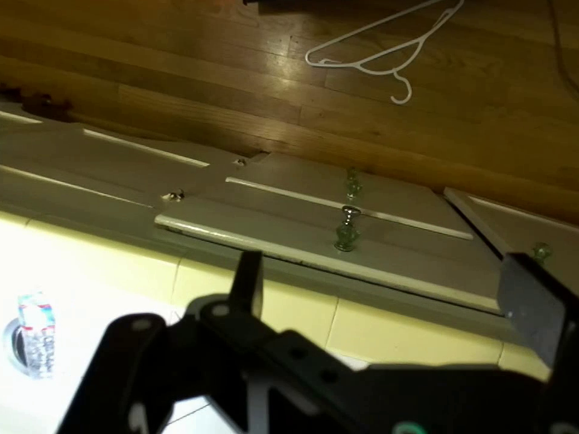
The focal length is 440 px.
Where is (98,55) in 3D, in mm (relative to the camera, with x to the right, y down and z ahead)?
(-553, -469, 1291)

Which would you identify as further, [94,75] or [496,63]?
[94,75]

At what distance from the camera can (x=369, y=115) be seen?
1.233 metres

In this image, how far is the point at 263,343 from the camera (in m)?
0.095

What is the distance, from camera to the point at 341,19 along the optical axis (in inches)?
46.47

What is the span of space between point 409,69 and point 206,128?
1.945 feet

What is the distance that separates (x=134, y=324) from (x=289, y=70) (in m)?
1.206

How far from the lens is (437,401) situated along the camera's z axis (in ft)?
0.281

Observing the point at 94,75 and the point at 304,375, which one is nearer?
the point at 304,375

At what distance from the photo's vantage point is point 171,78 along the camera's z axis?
1.280 meters

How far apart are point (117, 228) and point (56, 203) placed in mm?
97

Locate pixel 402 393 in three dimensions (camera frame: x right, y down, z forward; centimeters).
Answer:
(2.1, 3.3, 8.3)

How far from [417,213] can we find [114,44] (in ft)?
3.238

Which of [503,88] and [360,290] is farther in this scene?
[503,88]

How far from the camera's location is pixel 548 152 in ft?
3.897

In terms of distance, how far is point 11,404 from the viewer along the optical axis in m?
0.725

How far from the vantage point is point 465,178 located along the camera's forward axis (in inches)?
48.76
